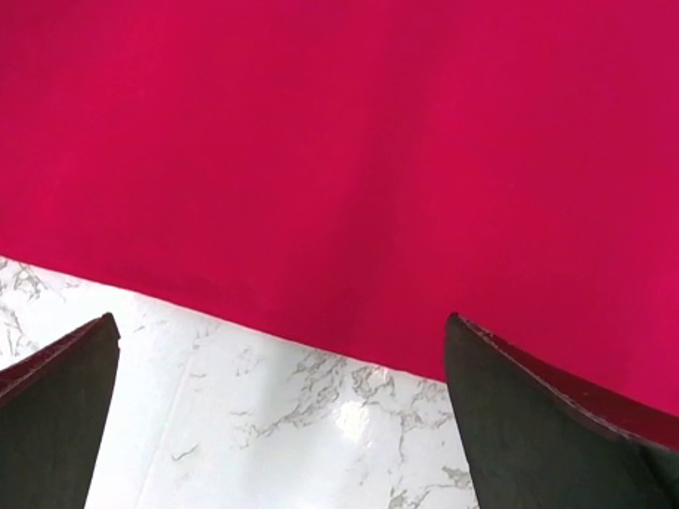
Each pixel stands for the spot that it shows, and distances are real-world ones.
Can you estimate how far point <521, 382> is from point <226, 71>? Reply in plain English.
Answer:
My estimate is 21.9 centimetres.
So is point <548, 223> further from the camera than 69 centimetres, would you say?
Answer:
no
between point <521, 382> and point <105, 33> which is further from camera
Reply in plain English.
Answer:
Probably point <105, 33>.
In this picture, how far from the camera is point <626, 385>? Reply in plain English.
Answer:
It's 27.9 centimetres away.
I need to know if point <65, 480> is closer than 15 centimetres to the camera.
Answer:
yes
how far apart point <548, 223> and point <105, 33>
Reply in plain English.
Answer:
About 23.1 centimetres, straight-line.
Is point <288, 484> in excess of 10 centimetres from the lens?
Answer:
yes
